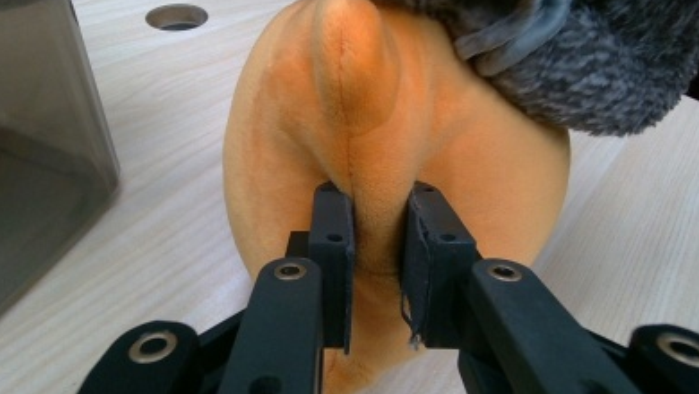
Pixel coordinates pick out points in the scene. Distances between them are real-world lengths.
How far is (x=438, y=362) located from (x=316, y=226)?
10.9cm

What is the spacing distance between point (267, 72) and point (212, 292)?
0.11 meters

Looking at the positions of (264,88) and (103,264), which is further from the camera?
(103,264)

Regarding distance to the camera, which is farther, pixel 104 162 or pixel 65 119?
pixel 104 162

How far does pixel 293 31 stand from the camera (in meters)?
0.09

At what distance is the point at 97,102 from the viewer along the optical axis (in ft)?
0.53

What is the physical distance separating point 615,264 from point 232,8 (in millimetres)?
344

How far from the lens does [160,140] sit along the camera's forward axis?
22.3 centimetres

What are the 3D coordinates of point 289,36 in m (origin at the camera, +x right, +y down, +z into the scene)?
(-0.014, -0.036, 0.087)

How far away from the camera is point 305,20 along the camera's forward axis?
86 millimetres

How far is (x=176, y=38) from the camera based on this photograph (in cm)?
29.7

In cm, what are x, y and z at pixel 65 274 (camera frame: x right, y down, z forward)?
(-12.2, 3.3, 16.3)

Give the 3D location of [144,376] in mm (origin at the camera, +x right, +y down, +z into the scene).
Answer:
(-27, 24, 51)

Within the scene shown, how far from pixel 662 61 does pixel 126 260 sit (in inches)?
8.12

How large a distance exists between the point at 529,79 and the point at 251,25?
277 millimetres

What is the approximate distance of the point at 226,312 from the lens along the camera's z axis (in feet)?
0.53

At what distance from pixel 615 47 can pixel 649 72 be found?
0.58 inches

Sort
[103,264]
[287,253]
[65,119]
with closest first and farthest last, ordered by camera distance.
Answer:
[287,253] → [65,119] → [103,264]

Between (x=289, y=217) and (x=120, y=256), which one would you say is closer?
(x=289, y=217)

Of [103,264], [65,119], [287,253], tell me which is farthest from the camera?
[103,264]

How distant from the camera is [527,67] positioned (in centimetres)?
10.4

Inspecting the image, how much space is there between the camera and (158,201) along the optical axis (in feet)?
0.64

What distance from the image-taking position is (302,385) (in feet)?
0.16
